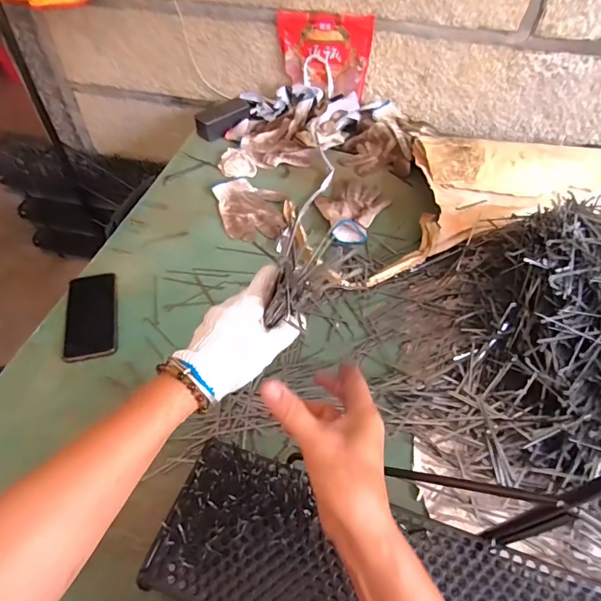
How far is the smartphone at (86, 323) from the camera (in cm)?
67.9
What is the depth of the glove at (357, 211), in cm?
84.5
